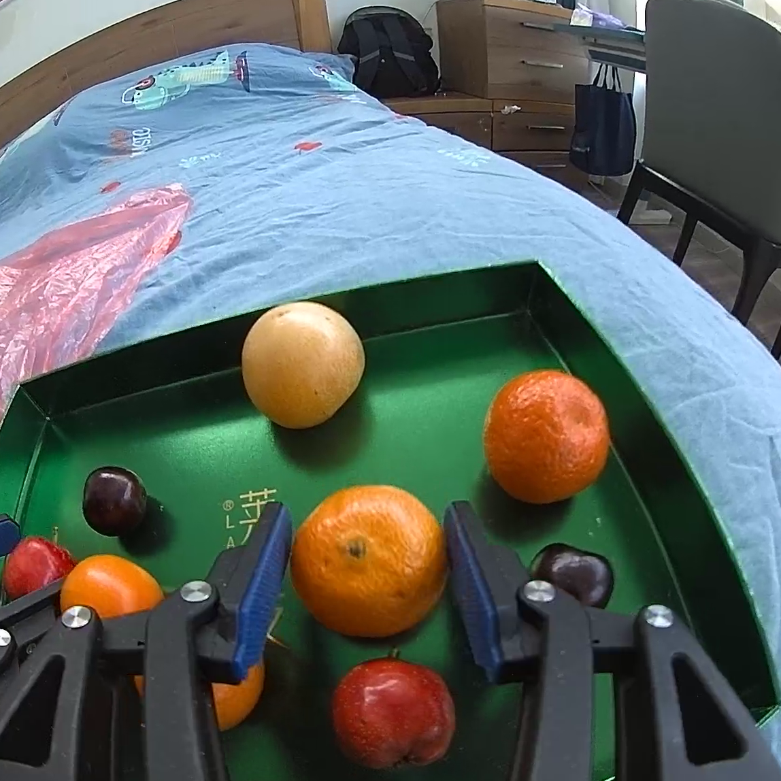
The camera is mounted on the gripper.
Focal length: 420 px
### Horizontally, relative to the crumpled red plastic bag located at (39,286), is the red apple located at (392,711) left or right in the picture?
right

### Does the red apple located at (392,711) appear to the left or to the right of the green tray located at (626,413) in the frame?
left

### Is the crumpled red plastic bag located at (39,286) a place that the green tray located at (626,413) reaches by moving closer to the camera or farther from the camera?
farther

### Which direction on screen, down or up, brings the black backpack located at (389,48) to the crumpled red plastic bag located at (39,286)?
down

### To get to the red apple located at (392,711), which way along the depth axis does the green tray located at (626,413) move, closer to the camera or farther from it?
closer

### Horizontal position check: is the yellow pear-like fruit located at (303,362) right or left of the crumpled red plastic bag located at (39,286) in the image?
right

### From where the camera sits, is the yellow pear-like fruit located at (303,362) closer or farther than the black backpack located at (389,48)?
closer

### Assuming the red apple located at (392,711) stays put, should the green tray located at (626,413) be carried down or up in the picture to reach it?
down

